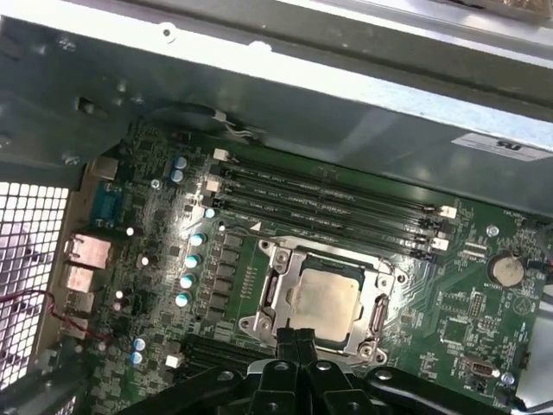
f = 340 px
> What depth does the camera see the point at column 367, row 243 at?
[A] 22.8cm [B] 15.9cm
[A] 22.8cm
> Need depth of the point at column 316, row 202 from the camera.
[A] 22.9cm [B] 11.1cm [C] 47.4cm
[A] 22.9cm
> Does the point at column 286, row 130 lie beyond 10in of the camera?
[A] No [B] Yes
[A] No
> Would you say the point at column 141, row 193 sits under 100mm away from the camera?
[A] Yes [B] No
[B] No
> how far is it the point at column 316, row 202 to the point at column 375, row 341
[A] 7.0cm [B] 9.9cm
[B] 9.9cm
